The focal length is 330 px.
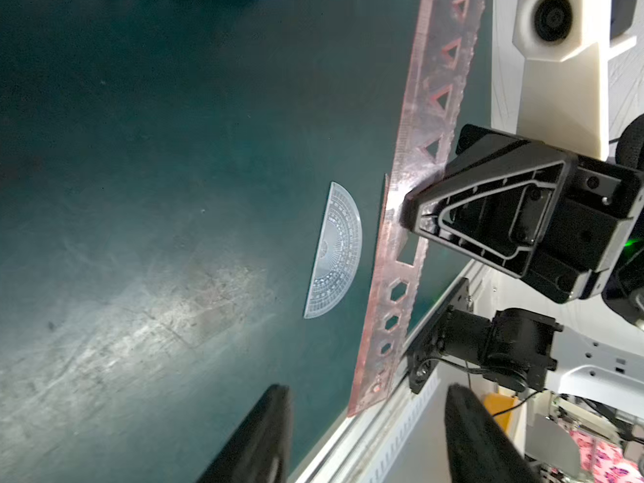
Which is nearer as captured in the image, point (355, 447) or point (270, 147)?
point (270, 147)

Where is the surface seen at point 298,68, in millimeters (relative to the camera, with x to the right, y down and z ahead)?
(-15, -113, 226)

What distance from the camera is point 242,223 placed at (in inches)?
8.44

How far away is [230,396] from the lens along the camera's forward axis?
0.747 ft

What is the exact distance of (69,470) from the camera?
0.172 metres

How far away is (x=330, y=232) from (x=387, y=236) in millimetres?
129

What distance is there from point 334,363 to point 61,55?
262mm

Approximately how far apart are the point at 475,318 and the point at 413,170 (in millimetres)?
383

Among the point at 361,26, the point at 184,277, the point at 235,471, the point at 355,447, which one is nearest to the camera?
the point at 235,471

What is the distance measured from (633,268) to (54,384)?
330 mm

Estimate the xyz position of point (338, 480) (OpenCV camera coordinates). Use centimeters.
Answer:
(1.9, 21.6, 33.0)

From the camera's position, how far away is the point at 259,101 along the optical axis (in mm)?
209

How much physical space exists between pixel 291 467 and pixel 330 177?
0.727 ft

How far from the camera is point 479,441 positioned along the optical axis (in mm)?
70

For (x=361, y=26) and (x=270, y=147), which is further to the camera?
(x=361, y=26)

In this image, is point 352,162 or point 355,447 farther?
point 355,447

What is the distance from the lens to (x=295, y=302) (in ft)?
0.844

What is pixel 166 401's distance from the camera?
0.198 metres

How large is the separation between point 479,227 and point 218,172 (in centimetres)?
15.0

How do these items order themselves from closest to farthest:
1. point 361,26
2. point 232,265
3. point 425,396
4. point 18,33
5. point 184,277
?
point 18,33 < point 184,277 < point 232,265 < point 361,26 < point 425,396

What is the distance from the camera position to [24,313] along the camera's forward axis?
15.1 centimetres

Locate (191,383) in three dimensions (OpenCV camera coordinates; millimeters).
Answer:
(-73, 76, 207)

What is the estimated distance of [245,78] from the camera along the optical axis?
201 millimetres
